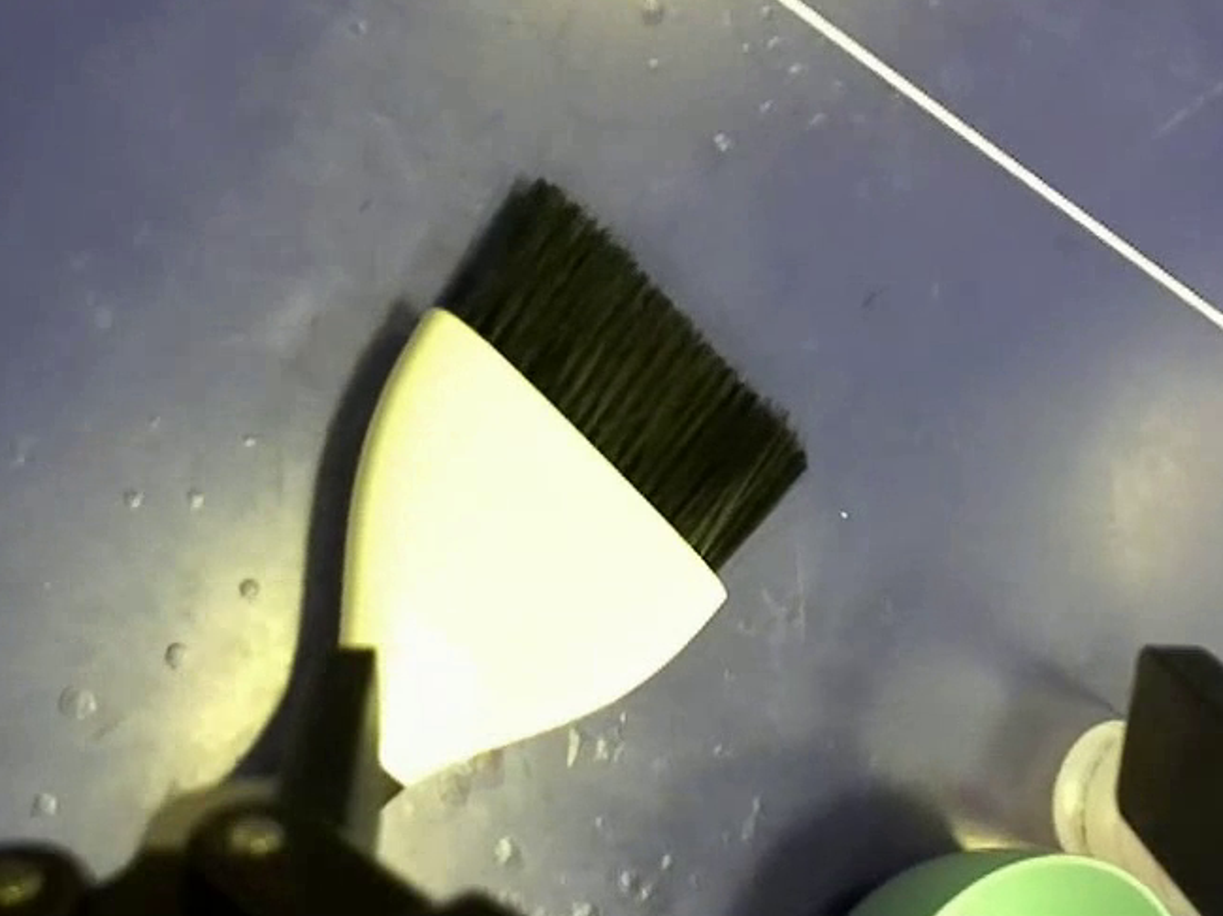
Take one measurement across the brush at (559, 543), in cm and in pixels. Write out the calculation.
Physical size ≈ 13.8 cm
Edge pixels: (375, 410), (690, 638)
Size in the image = √((690 − 375)² + (638 − 410)²) = 389 px
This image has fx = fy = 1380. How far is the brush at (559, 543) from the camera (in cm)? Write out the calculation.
Depth = focal length × physical size ÷ size in the image = 1380 × 13.8 ÷ 389 = 49.0 cm
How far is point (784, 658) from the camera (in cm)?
54.1
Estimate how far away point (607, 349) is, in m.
0.48
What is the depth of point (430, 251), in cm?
46.7
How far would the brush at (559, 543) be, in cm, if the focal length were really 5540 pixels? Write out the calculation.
Depth = focal length × physical size ÷ size in the image = 5540 × 13.8 ÷ 389 = 196.5 cm
